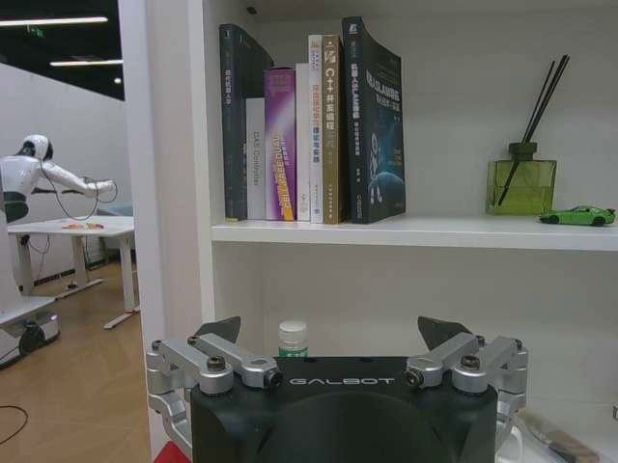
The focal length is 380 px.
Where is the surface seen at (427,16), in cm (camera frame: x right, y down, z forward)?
(19.0, -35.7, 61.1)

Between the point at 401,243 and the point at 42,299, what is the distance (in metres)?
2.901

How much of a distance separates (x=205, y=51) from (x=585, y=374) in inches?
31.77

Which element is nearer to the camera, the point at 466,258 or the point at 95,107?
the point at 466,258

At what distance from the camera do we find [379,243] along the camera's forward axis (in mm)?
443

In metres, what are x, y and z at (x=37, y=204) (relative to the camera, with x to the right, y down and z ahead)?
(-2.638, -0.311, 3.632)

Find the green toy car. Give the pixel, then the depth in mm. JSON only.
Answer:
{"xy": [578, 215], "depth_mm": 480}

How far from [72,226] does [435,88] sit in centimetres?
326.9

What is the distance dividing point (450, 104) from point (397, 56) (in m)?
0.119

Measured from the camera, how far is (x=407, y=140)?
2.121ft

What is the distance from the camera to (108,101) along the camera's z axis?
395.4 cm

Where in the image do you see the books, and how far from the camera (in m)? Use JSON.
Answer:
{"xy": [313, 122], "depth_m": 0.486}

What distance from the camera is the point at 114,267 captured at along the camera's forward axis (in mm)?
4557

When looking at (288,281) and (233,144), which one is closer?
(233,144)

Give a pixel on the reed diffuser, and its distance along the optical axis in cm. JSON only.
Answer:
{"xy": [521, 184], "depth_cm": 60.1}

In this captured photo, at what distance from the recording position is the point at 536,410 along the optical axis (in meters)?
0.658

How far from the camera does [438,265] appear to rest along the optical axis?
2.218 feet

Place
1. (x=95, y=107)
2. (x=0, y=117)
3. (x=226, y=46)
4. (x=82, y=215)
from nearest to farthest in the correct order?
(x=226, y=46) → (x=0, y=117) → (x=82, y=215) → (x=95, y=107)

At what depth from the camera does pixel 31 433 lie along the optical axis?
170.0 cm

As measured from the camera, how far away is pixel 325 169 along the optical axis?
483 mm
